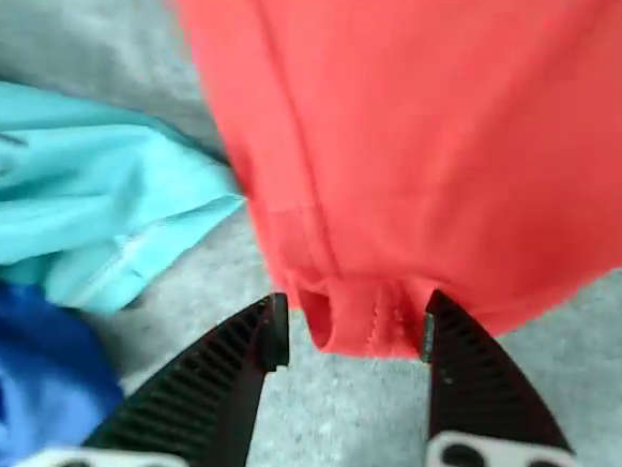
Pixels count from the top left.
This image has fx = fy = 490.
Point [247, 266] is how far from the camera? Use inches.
7.9
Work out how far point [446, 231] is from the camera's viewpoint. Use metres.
0.175
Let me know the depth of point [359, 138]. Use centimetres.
16.9
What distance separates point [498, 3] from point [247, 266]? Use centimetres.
12.9
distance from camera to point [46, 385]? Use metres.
0.178
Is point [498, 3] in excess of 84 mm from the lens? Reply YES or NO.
YES
